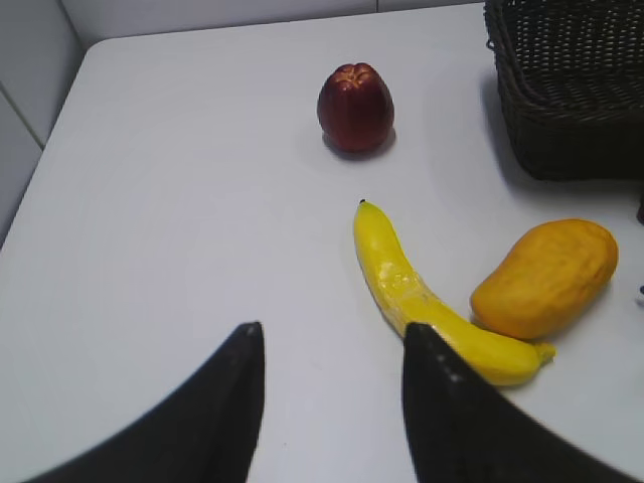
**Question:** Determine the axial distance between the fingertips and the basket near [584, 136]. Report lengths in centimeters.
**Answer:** Still 31.4 centimetres.

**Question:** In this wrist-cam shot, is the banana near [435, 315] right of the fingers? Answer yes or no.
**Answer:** yes

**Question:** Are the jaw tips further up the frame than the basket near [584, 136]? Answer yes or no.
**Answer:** No.

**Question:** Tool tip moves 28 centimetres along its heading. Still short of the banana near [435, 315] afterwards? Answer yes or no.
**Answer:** no

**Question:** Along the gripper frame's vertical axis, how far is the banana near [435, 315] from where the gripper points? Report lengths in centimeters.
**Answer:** Go 11.0 centimetres down.

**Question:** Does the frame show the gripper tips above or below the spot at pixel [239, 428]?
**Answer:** In the frame, the gripper tips are above the spot at pixel [239, 428].

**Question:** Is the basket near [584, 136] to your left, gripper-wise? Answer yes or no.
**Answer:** no

